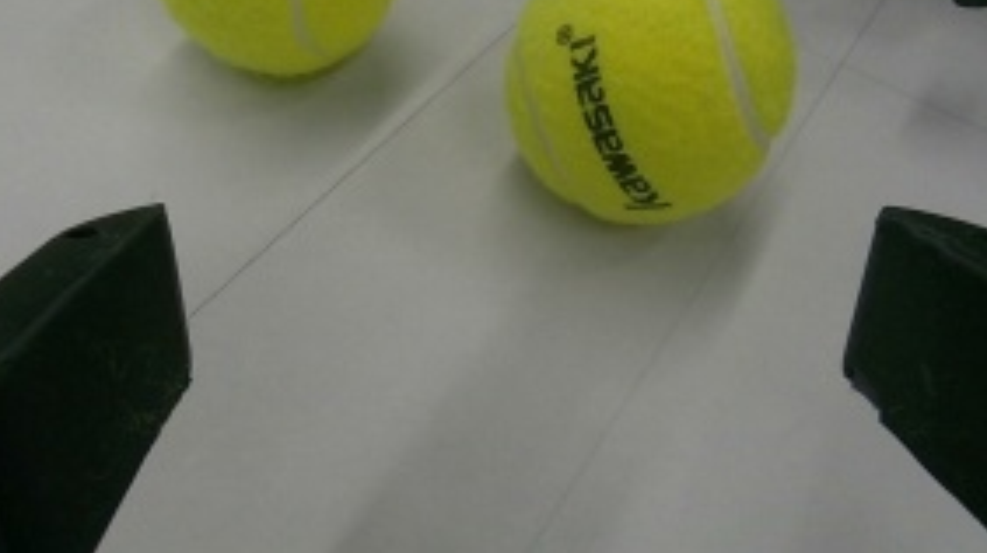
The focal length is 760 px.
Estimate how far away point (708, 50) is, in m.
0.154
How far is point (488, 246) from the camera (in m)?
0.193
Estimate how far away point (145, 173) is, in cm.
19.9
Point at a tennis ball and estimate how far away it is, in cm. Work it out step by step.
Location: (652, 68)
Edges: (520, 31), (783, 125)
Span in pixels = sqrt((783 - 520)^2 + (125 - 31)^2) = 279 px
Actual span: about 6.1 cm
Depth = focal length * actual span / span in pixels = 760 * 6.1 / 279 = 16.6 cm
